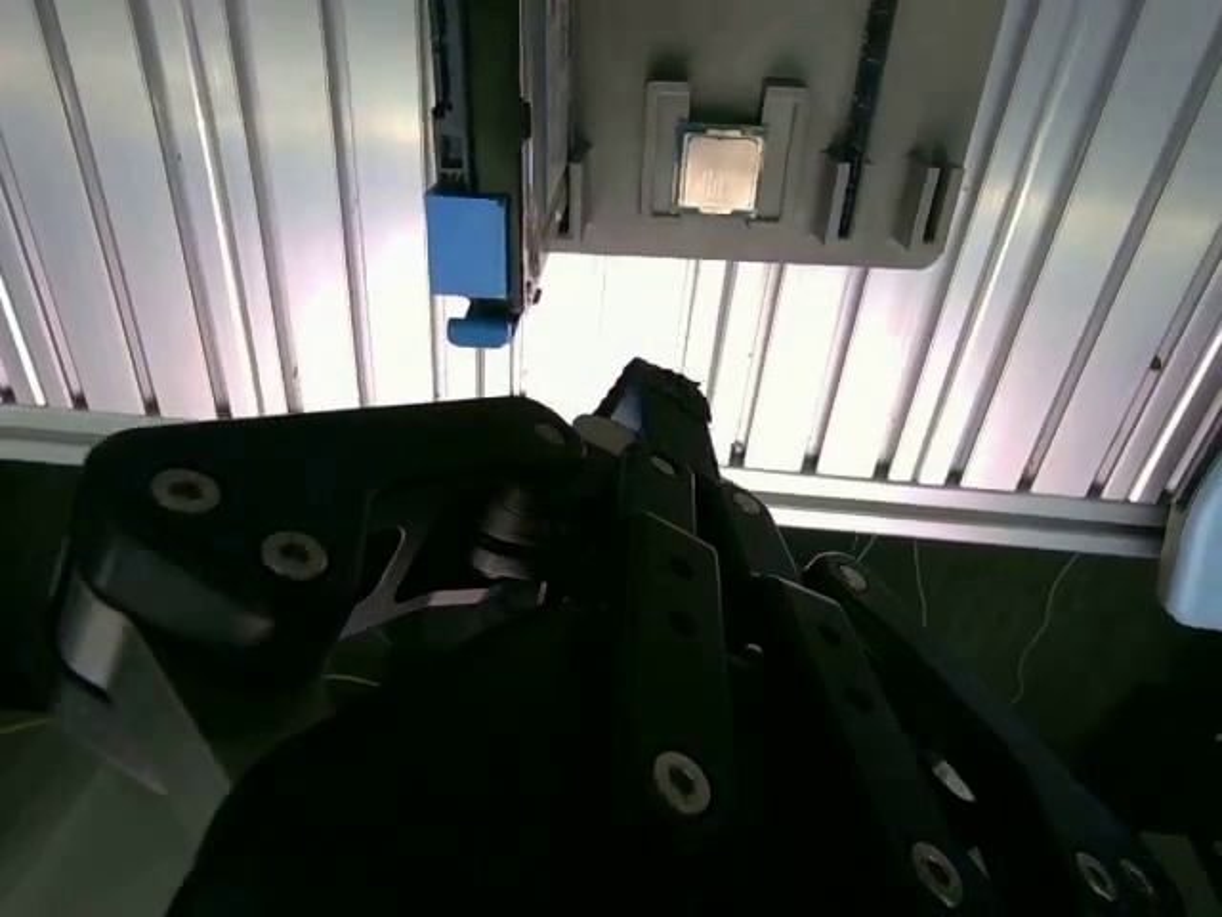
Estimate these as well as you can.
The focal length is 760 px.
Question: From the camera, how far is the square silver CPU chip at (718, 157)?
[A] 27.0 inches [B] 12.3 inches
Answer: [B]

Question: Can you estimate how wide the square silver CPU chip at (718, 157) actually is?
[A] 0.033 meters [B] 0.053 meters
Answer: [A]

